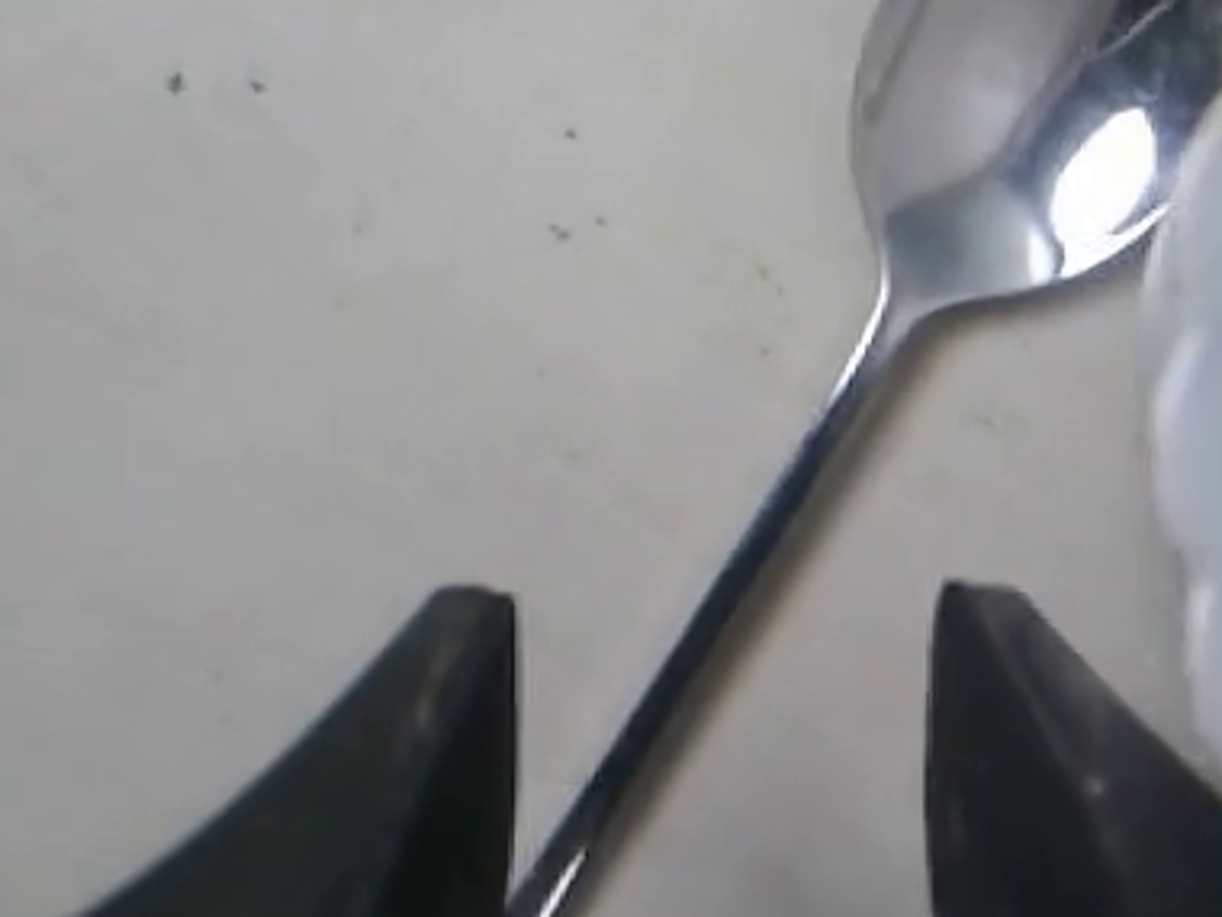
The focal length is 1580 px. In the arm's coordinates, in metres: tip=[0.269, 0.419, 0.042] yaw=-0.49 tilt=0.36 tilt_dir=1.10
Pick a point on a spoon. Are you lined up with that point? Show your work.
Spoon: at (1017, 120)
Going straight down, the gripper lands at: (728, 573)
Gap right in the image ~ 0.030 m
Gap up in the image ~ 0.050 m
Image right, in the arm's axes = (cos(yaw), sin(yaw)) = (cos(-0.49), sin(-0.49)) = (0.882, -0.471)
Image up, in the arm's axes = (-sin(yaw), cos(yaw)) = (0.471, 0.882)
Move = gap right * image right + gap up * image up = 0.030 * (0.882, -0.471) + 0.050 * (0.471, 0.882) = (0.050, 0.030) m
New position = tip + move = (0.269, 0.419) + (0.050, 0.030) = (0.319, 0.449) m
Distance to move = sqrt(0.050**2 + 0.030**2) = 0.058 m
Lined up (within 0.02 m)? 0.058 >= 0.02, so no
